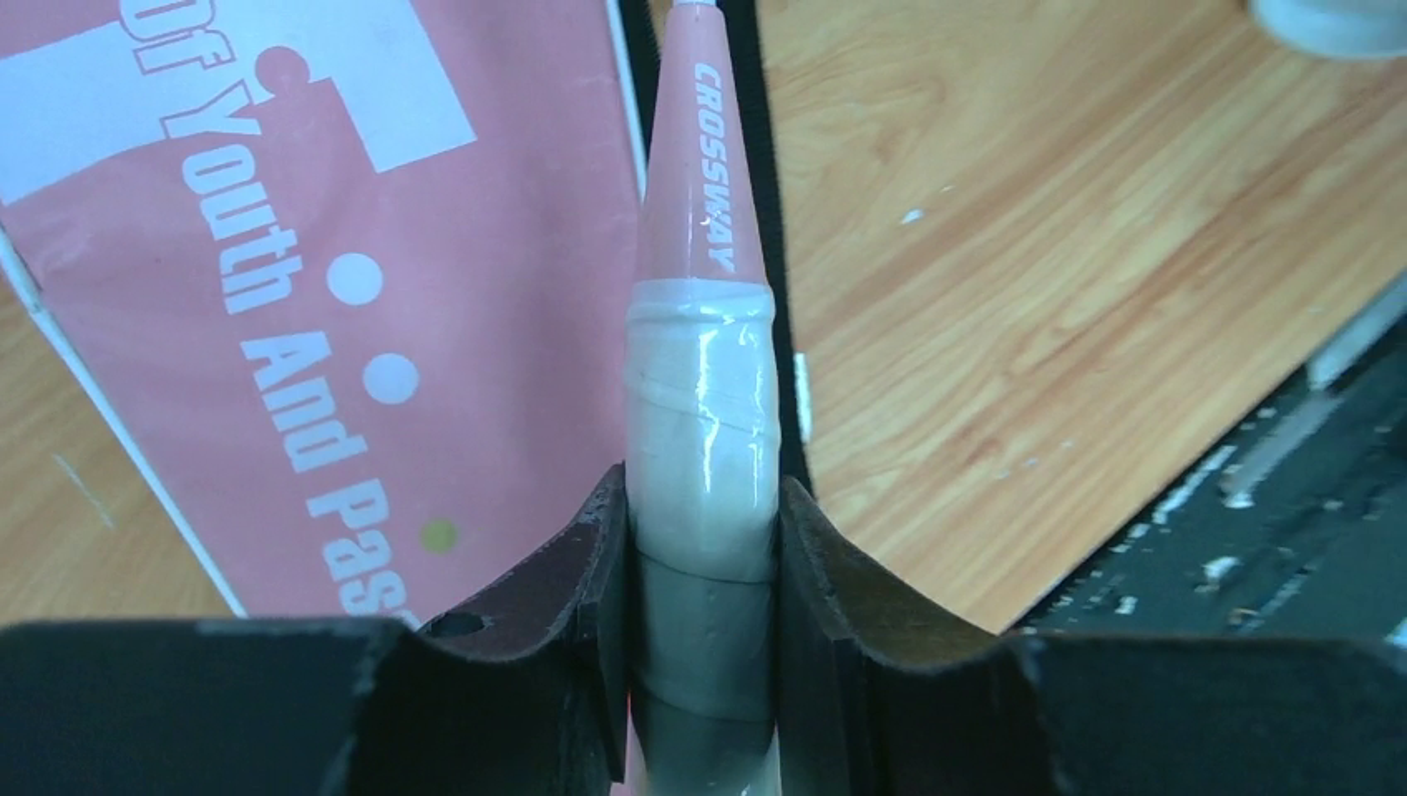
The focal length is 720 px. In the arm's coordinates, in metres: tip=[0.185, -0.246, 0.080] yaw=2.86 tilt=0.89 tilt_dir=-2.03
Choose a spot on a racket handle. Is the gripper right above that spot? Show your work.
Racket handle: pixel (705, 390)
Going straight down, the gripper lands at: (709, 489)
Gap right in the image ~ -0.008 m
Gap up in the image ~ 0.021 m
Image right, in the arm's axes = (cos(yaw), sin(yaw)) = (cos(2.86), sin(2.86)) = (-0.961, 0.278)
Image up, in the arm's axes = (-sin(yaw), cos(yaw)) = (-0.278, -0.961)
Move = gap right * image right + gap up * image up = -0.008 * (-0.961, 0.278) + 0.021 * (-0.278, -0.961) = (0.002, -0.022) m
Goal = tip + move = (0.185, -0.246) + (0.002, -0.022) = (0.187, -0.268) m
Length of the move = sqrt(0.002**2 + (-0.022)**2) = 0.022 m
Lined up (within 0.02 m)? 0.022 >= 0.02, so no
